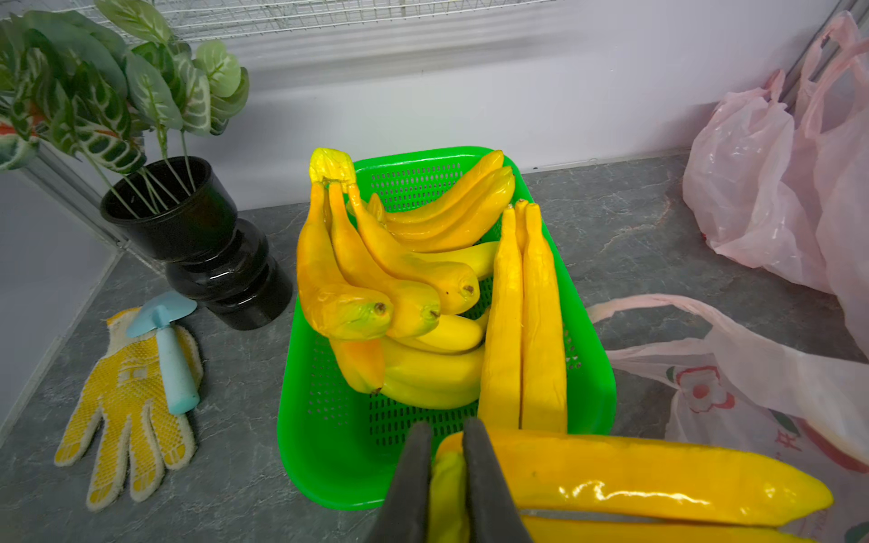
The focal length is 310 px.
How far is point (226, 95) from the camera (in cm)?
28.0
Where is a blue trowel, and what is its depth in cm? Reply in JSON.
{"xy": [170, 306], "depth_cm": 38.8}
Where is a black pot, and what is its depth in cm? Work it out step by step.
Pixel: (212, 250)
Edge pixels: (167, 278), (236, 210)
Apparent size = √((236 − 167)² + (278 − 210)²) = 97 px
True size ≈ 10.4 cm
Distance = focal length × true size ÷ apparent size = 310 × 10.4 ÷ 97 = 33.2 cm
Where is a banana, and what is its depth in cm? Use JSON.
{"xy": [414, 298], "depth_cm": 16.5}
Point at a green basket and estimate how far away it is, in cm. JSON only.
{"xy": [342, 431], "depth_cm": 28.8}
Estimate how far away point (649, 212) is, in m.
0.483
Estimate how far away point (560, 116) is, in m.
0.521
